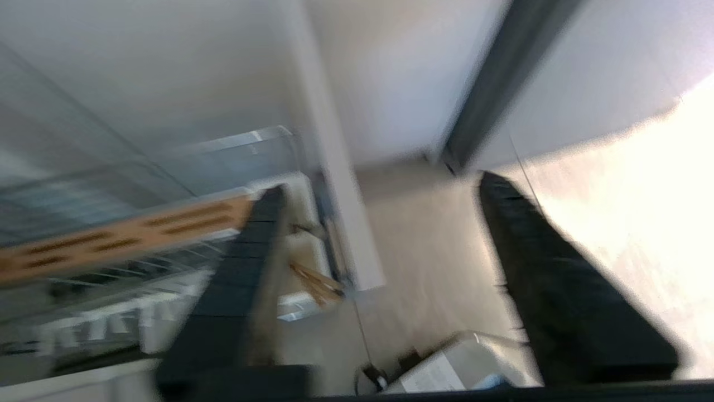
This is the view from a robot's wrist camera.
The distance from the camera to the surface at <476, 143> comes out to 865 millimetres.
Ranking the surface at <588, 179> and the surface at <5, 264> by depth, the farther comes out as the surface at <588, 179>.
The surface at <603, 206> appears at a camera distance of 1063 millimetres.
